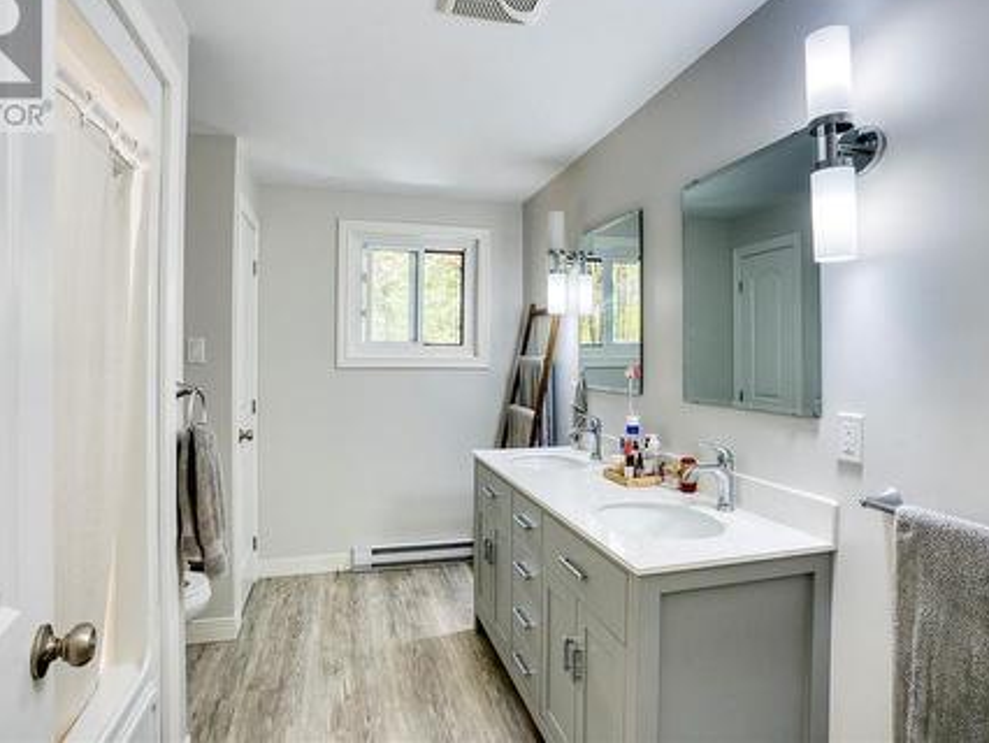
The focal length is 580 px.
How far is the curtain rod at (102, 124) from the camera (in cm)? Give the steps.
Edge pixels: (56, 74), (144, 168)
Physical size ~ 27.6 cm
Apparent size = sqrt((144 - 56)**2 + (168 - 74)**2) = 129 px
Depth = focal length * physical size / apparent size = 580 * 27.6 / 129 = 124.1 cm
